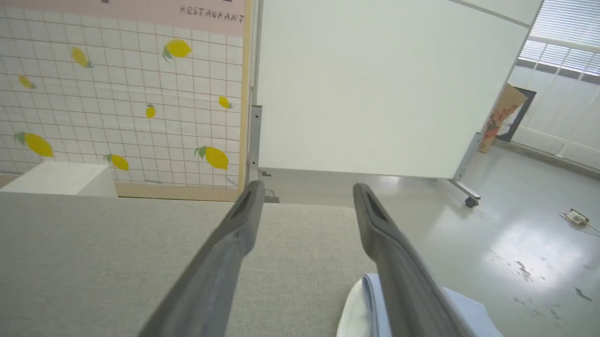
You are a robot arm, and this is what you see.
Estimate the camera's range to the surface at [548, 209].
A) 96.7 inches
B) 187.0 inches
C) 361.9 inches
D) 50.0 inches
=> D
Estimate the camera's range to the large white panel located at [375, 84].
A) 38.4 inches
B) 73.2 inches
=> A
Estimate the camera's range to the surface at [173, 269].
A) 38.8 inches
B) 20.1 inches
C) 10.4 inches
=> C
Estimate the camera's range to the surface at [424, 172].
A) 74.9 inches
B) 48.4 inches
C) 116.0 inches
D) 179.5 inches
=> B
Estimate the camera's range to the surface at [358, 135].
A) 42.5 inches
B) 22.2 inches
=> A
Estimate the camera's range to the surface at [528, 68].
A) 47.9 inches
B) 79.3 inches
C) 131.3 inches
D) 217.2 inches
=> B
